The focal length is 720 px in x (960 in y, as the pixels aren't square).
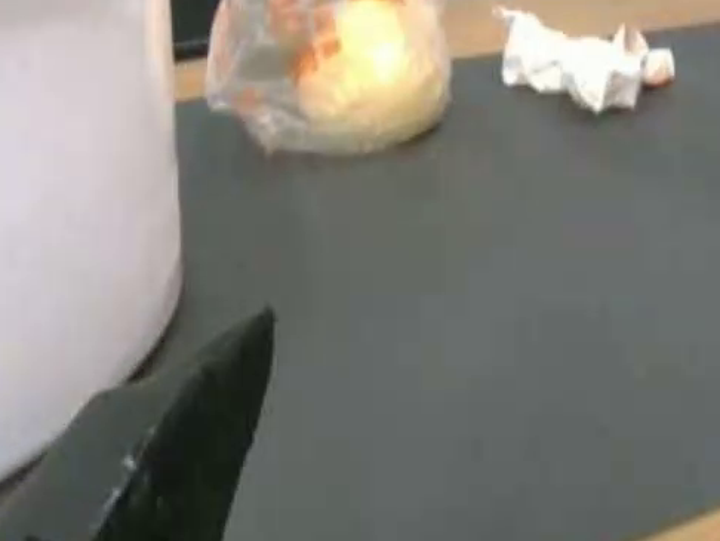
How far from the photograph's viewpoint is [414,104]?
371 mm

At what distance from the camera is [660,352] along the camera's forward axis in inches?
8.03

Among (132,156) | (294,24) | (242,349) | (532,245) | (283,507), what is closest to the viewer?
(242,349)

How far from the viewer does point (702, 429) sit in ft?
0.568

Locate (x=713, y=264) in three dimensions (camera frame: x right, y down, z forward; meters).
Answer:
(0.126, -0.002, 0.242)

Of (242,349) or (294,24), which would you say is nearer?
(242,349)

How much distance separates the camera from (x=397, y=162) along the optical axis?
35.7 centimetres

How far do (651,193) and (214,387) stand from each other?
9.44 inches

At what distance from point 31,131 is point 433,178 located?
19.1 cm

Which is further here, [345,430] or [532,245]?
[532,245]

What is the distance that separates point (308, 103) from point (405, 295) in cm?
13.4

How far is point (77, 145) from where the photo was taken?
0.189 meters

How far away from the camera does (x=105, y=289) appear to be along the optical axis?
0.206 metres

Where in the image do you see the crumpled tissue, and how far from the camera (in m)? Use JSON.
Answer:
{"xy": [584, 62], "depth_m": 0.409}

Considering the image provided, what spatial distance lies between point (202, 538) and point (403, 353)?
0.394 feet

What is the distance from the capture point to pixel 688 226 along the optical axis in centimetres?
26.8

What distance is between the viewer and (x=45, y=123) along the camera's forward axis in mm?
179

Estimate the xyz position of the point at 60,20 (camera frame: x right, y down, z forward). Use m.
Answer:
(-0.065, -0.041, 0.177)
